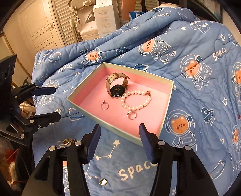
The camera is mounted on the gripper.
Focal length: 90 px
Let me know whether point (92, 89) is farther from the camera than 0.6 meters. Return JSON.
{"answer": false}
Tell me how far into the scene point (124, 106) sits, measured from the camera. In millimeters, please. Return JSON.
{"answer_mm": 206}
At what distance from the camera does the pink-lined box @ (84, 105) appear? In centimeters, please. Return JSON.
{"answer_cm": 22}
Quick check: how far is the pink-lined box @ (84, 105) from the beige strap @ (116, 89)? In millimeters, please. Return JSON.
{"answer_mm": 93}
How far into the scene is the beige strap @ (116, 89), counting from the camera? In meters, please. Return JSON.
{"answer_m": 0.23}
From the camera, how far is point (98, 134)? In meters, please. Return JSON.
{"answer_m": 0.10}
